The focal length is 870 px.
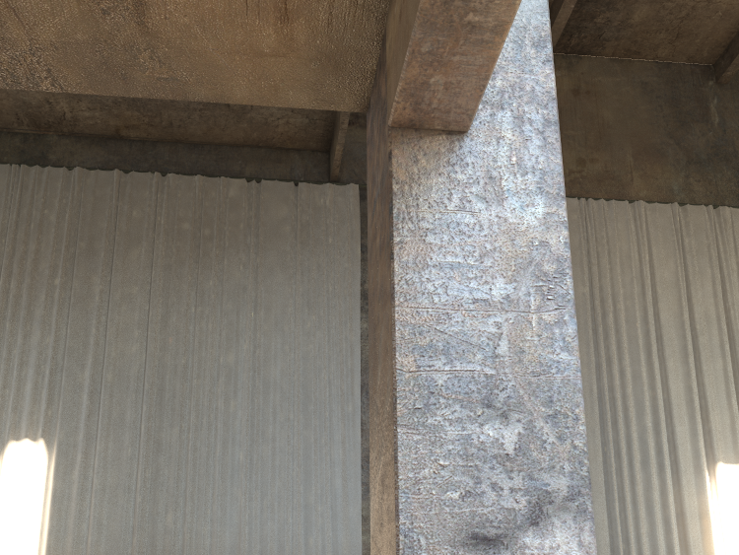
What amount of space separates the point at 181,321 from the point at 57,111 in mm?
3689

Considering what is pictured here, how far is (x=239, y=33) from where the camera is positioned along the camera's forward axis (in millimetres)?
3986

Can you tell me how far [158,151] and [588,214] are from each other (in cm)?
673

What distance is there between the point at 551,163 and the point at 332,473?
27.8ft

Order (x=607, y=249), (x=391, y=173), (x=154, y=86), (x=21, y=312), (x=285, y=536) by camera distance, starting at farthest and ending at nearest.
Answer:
(x=607, y=249) → (x=21, y=312) → (x=285, y=536) → (x=154, y=86) → (x=391, y=173)

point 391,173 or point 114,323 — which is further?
point 114,323

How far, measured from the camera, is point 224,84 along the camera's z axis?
427cm

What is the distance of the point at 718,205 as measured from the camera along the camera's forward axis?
47.8 feet

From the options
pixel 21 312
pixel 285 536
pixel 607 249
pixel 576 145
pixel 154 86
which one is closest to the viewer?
pixel 154 86

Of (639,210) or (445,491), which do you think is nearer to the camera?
(445,491)

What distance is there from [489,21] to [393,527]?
5.87 feet

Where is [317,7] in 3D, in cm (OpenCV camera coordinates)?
(-22, -111, 387)

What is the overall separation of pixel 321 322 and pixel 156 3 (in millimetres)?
8883

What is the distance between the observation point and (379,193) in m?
3.85

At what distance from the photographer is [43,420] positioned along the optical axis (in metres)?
11.2

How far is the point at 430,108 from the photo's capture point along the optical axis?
3.62 m

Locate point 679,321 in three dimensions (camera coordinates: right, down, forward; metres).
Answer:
(4.65, 0.69, 13.43)

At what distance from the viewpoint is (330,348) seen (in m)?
12.4

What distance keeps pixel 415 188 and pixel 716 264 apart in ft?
38.0

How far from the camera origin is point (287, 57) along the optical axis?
4.13 metres

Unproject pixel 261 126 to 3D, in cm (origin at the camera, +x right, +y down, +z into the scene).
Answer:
(-163, -222, 1353)

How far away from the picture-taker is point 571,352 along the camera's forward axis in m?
3.36

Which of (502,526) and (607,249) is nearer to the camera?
(502,526)
